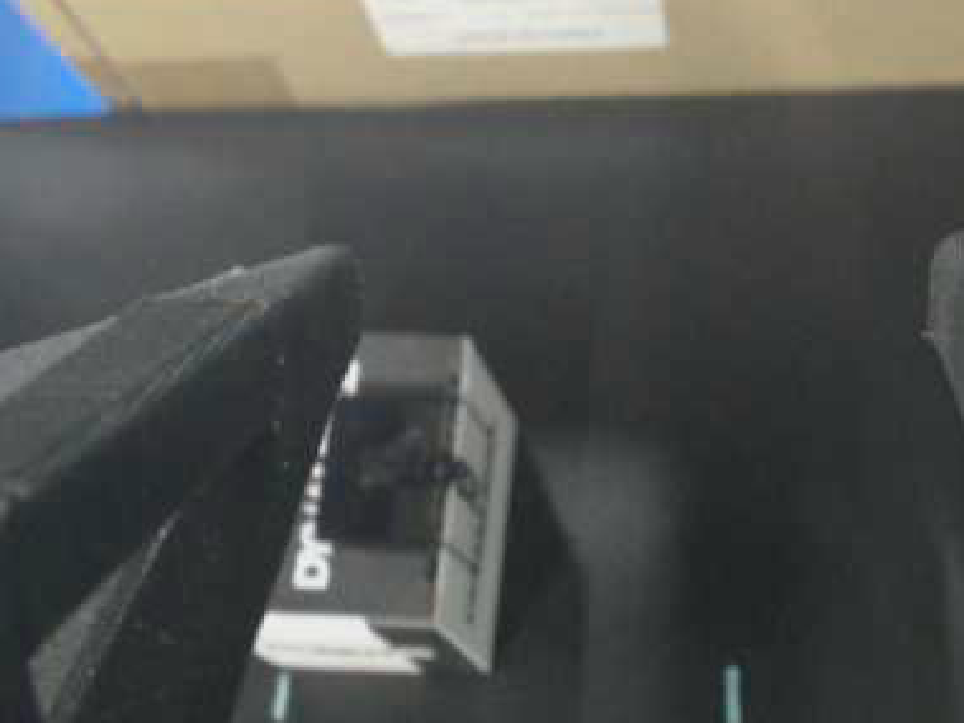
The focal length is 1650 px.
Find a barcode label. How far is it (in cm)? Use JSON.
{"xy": [574, 3], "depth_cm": 38.1}
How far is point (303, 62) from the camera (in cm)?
40.7
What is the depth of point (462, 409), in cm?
32.9
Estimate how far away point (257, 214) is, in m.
0.41
